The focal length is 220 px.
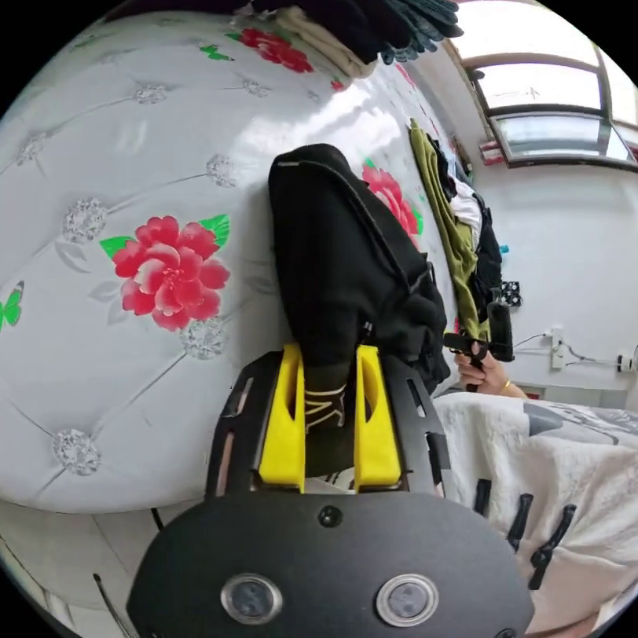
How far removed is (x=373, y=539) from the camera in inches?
1.34

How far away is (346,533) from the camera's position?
0.119 ft

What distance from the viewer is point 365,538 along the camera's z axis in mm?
34

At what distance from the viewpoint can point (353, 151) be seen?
0.29 m

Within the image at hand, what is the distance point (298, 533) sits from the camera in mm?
37

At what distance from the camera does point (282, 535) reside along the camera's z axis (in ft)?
0.12

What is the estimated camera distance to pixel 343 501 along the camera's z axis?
0.04 metres
